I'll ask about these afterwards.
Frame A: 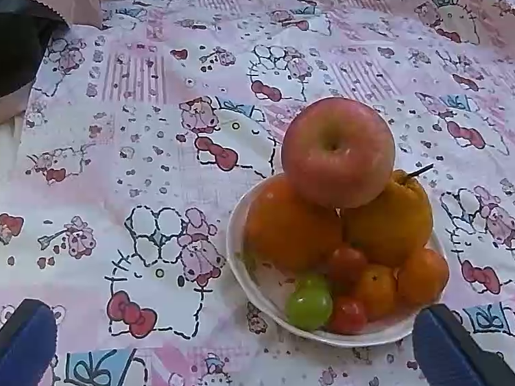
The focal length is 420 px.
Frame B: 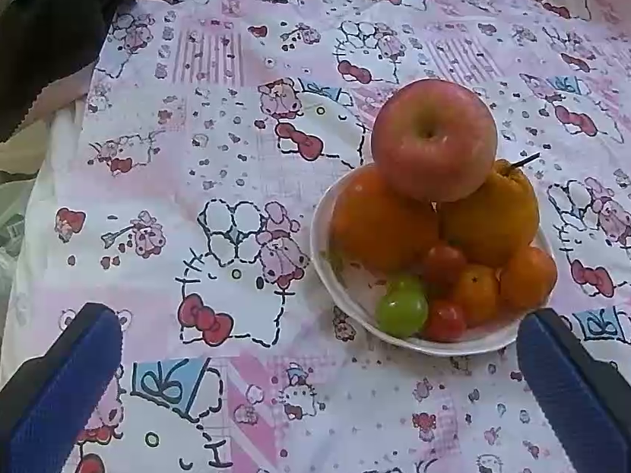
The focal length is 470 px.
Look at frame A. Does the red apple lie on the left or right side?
right
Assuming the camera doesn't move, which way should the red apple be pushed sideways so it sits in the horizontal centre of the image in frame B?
left
